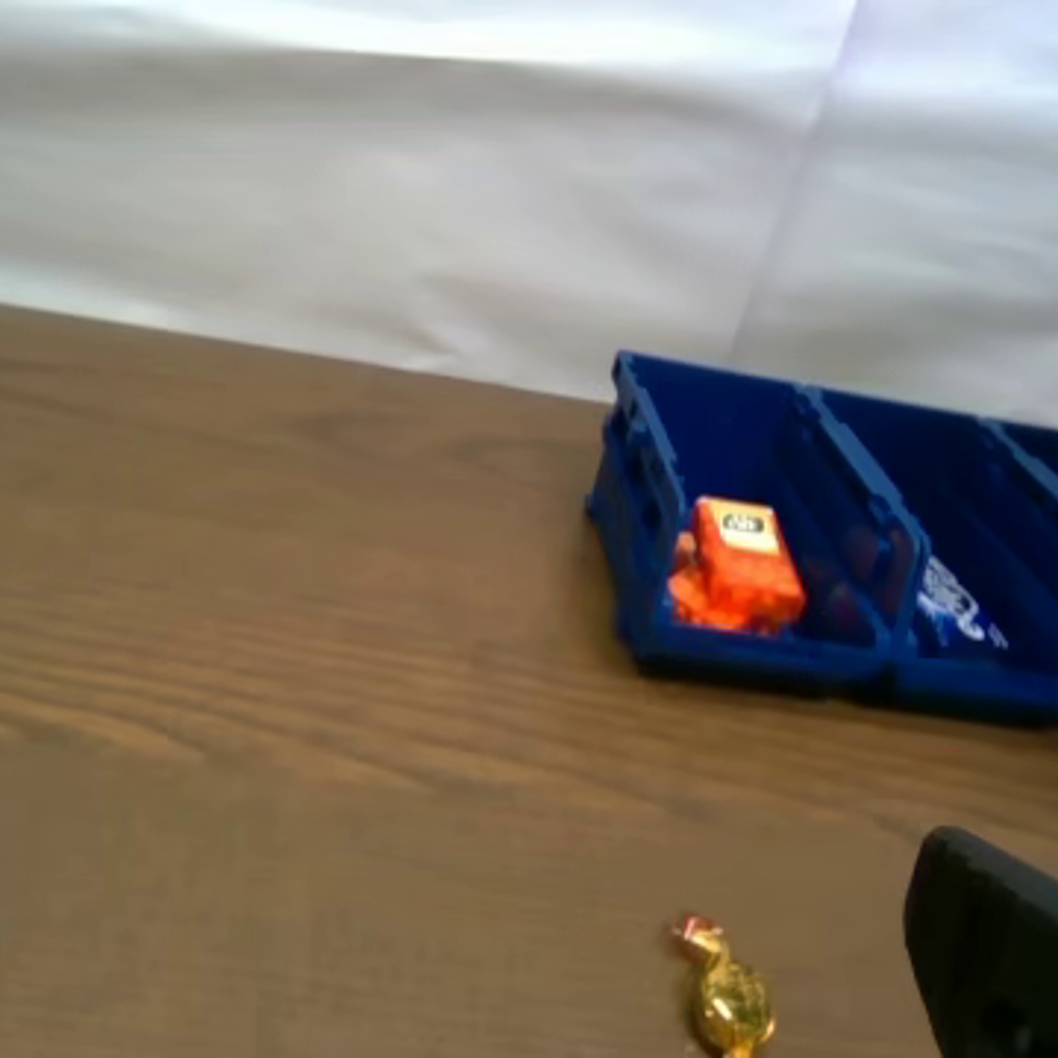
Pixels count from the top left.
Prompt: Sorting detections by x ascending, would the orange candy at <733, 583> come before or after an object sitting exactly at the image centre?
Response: After.

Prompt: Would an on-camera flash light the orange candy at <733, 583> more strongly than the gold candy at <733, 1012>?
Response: No.

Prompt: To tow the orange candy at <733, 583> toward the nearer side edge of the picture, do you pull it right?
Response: Yes.

